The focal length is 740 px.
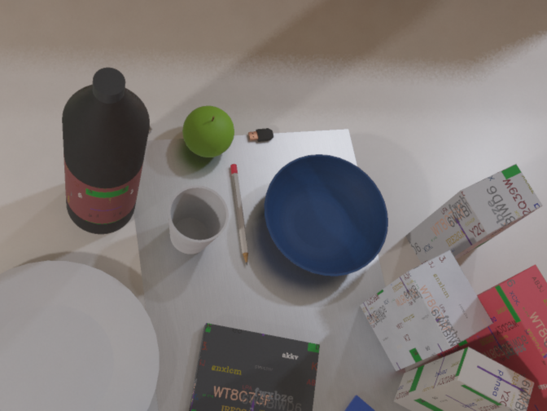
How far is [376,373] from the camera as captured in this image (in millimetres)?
978

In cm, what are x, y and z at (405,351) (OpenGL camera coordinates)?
(16.9, -18.6, -93.8)

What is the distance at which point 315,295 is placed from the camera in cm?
99.8

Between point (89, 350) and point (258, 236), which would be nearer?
point (89, 350)

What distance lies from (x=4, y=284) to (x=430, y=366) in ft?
1.730

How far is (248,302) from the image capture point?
972 millimetres

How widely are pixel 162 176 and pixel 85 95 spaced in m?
0.294

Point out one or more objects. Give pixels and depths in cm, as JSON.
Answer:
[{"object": "bottle", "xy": [103, 152], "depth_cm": 74.4}, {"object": "pencil", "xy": [239, 212], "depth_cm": 100.7}, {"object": "bowl", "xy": [326, 214], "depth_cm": 104.1}, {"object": "USB stick", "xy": [261, 134], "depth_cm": 106.0}]

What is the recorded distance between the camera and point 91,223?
0.923 meters

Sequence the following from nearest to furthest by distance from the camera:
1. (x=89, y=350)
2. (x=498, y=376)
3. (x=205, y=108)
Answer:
(x=498, y=376) → (x=89, y=350) → (x=205, y=108)

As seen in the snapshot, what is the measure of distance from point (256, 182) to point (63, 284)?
296mm

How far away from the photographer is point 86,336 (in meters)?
0.905

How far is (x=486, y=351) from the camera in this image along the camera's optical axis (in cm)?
89.8

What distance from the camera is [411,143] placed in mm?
1125

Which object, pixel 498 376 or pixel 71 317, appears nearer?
pixel 498 376

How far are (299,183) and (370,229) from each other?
0.391ft

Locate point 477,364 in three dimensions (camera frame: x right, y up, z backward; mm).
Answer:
(228, -177, -814)

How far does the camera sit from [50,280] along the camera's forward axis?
91.1 centimetres
